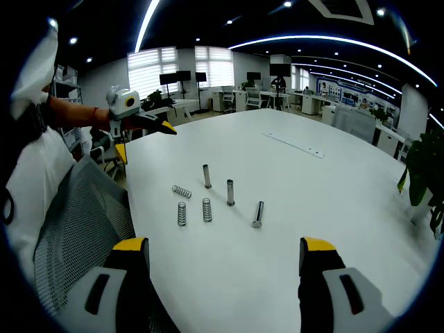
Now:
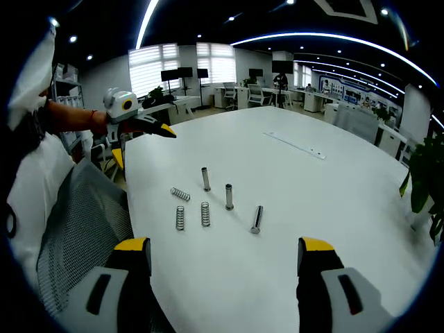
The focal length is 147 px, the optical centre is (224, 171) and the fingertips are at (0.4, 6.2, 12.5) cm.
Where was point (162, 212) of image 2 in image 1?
[163, 209]
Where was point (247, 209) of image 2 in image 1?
[248, 206]
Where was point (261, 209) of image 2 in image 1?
[262, 204]
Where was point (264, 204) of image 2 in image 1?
[265, 200]
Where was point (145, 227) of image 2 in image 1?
[146, 224]
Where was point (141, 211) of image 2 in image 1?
[142, 209]
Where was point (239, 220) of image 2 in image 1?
[240, 215]
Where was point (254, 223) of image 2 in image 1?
[256, 218]
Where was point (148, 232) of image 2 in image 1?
[149, 229]
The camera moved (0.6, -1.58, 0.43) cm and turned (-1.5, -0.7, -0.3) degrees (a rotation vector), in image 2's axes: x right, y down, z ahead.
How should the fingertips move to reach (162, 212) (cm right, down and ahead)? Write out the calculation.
Match in image 1: (163, 209)
Lens distortion: small
Without the rotation = (163, 209) rotated by (1.5, 0.7, 0.3) degrees = (165, 204)
Parallax in y = 204 - 212 = -8 px, too small to triangulate
Depth ≈ 29.1 cm
Right of the camera ≈ -13.5 cm
Down from the camera ≈ 8.9 cm
Offset = (right, down, depth) - fingertips = (-13.5, 8.9, 29.1) - (0.4, 6.2, 12.5) = (-13.9, 2.7, 16.6) cm
Between the fingers? no
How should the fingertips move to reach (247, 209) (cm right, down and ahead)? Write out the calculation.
Match in image 1: (248, 206)
Lens distortion: small
Without the rotation = (248, 206) rotated by (1.5, 0.7, 0.3) degrees = (250, 202)
Parallax in y = 202 - 209 = -7 px, too small to triangulate
Depth ≈ 29.1 cm
Right of the camera ≈ 4.7 cm
Down from the camera ≈ 7.8 cm
Offset = (right, down, depth) - fingertips = (4.7, 7.8, 29.1) - (0.4, 6.2, 12.5) = (4.3, 1.6, 16.6) cm
Between the fingers? no
